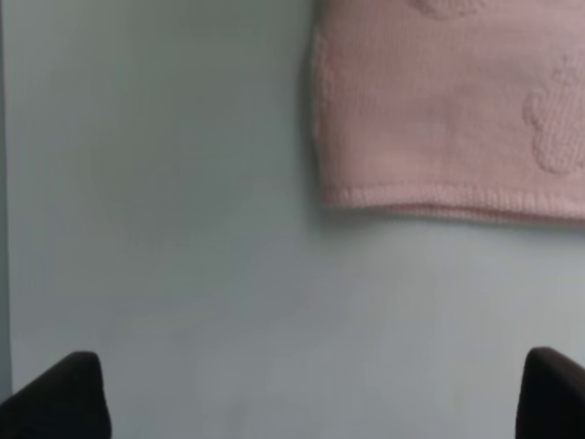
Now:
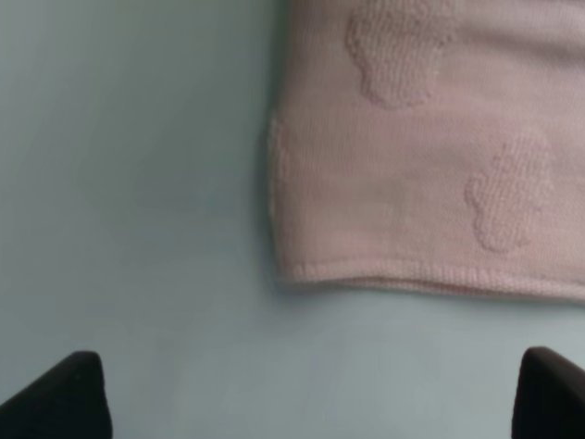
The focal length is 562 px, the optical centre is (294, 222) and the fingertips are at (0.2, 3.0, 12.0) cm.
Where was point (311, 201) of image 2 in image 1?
[357, 120]
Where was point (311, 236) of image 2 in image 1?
[357, 158]
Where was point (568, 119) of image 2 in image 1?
out of view
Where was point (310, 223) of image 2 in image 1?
[356, 144]
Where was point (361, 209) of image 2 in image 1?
[410, 129]
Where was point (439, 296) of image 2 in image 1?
[493, 224]
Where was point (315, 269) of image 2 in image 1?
[361, 194]
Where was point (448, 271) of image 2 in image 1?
[504, 197]
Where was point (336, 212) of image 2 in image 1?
[384, 132]
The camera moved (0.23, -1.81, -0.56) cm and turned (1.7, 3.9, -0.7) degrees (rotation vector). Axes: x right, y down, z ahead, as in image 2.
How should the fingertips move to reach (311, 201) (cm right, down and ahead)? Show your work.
In image 1: (357, 120)
Lens distortion: small
With the camera's turn undone = (357, 120) rotated by (-1.7, -3.9, 0.7) degrees = (319, 138)
Parallax in y = 138 - 201 = -63 px
Pixels from centre = 138 - 222 = -84 px
Depth = (focal length · move down - pixels from centre · move ahead) / parallax = (562 · (-1.81) - (-84) · (-0.56)) / (-63) = (-1017.22 - 47.04) / (-63) = -1064.26 / (-63) = 16.9 cm
Right of the camera = (x - centre x) · depth / focal length = (311 - 294) · 16.9 / 562 = 0.5 cm
Down from the camera = (y - centre y) · depth / focal length = (201 - 222) · 16.9 / 562 = -0.6 cm
From the fingertips = (right, down, depth) - fingertips = (0.5, -0.6, 16.9) - (0.2, 3.0, 12.0) = (0.3, -3.6, 4.9) cm
Between the fingers? no
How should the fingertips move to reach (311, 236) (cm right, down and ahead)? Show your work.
In image 1: (357, 158)
Lens distortion: small
With the camera's turn undone = (357, 158) rotated by (-1.7, -3.9, 0.7) degrees = (319, 176)
Parallax in y = 176 - 236 = -60 px
Pixels from centre = 176 - 222 = -46 px
Depth = (focal length · move down - pixels from centre · move ahead) / parallax = (562 · (-1.81) - (-46) · (-0.56)) / (-60) = (-1017.22 - 25.76) / (-60) = -1042.98 / (-60) = 17.4 cm
Right of the camera = (x - centre x) · depth / focal length = (311 - 294) · 17.4 / 562 = 0.5 cm
Down from the camera = (y - centre y) · depth / focal length = (236 - 222) · 17.4 / 562 = 0.4 cm
From the fingertips = (right, down, depth) - fingertips = (0.5, 0.4, 17.4) - (0.2, 3.0, 12.0) = (0.3, -2.6, 5.4) cm
Between the fingers? no
